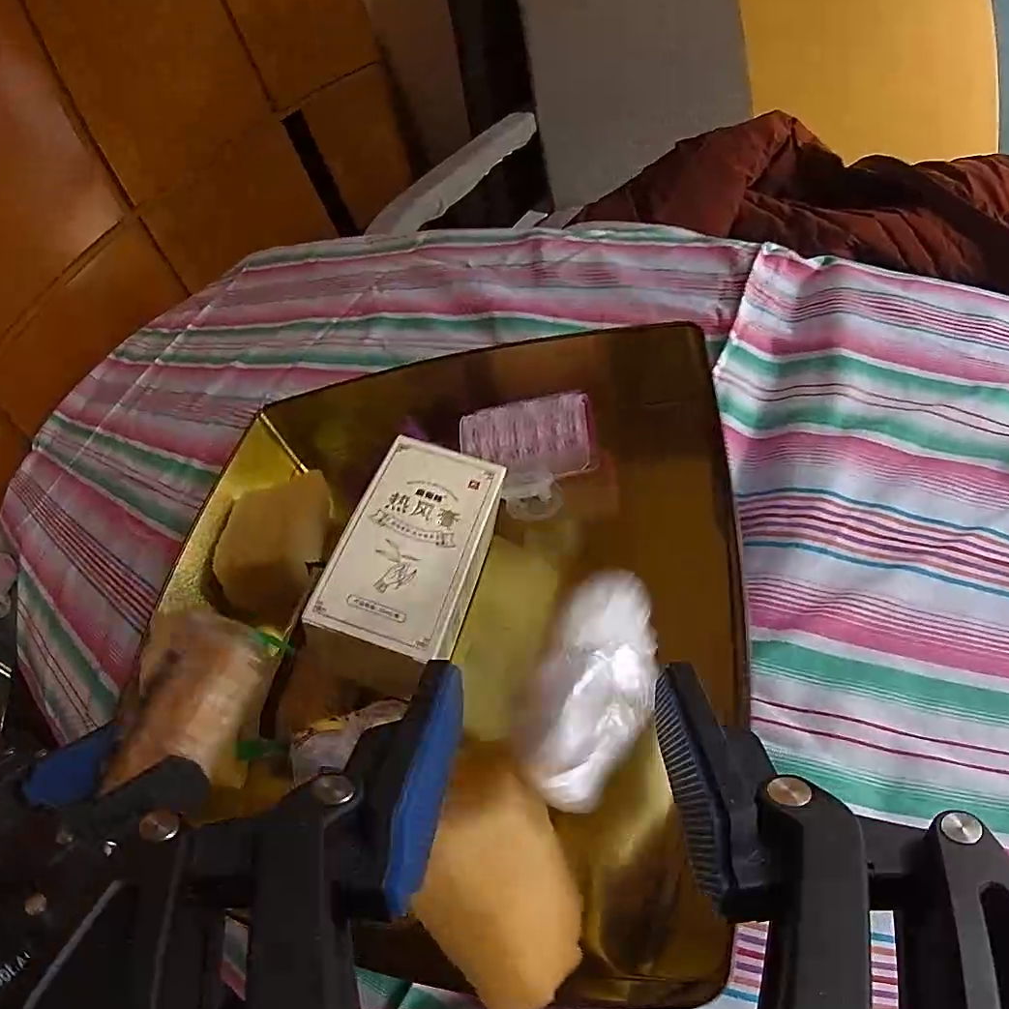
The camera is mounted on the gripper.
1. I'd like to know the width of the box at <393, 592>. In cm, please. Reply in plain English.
5.5 cm or so.
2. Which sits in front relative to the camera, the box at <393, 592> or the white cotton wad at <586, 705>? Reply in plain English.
The white cotton wad is nearer the lens.
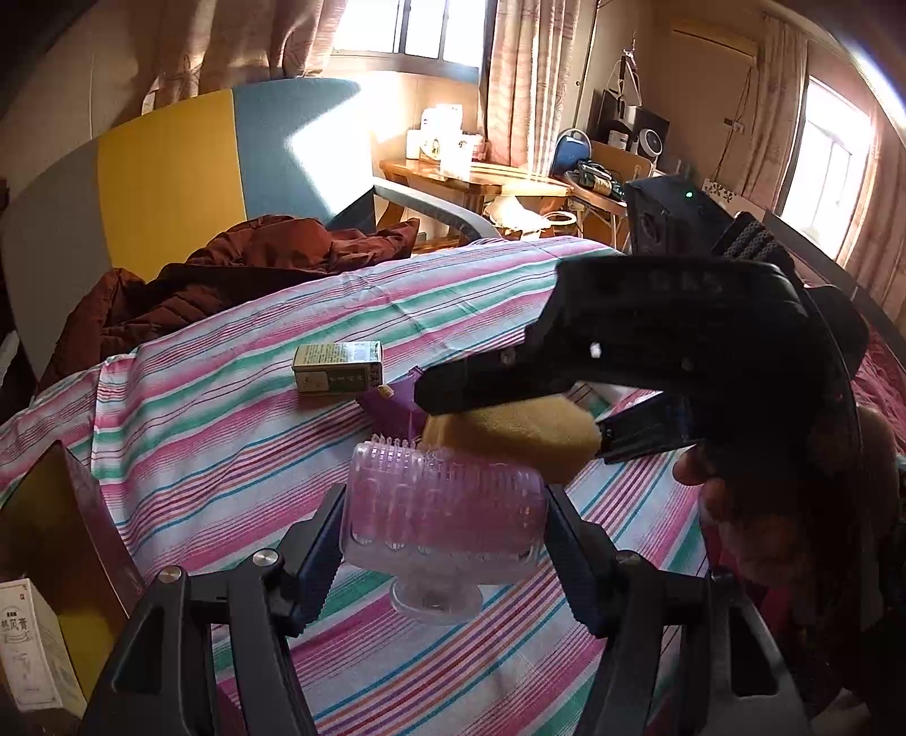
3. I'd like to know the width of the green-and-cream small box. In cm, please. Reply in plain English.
4.1 cm or so.
